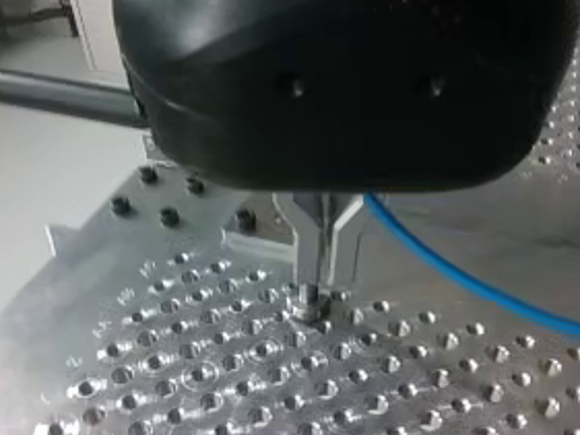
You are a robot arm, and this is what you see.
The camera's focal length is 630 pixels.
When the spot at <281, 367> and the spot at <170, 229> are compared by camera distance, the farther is the spot at <170, 229>.
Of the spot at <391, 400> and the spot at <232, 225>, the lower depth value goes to the spot at <391, 400>.
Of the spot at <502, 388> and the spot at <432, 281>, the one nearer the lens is the spot at <502, 388>.
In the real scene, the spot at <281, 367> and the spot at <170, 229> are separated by 107 mm, point to point.
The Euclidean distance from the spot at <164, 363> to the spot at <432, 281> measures 126 mm.
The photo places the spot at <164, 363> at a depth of 259 mm.
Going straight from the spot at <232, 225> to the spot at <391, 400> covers 123 mm.
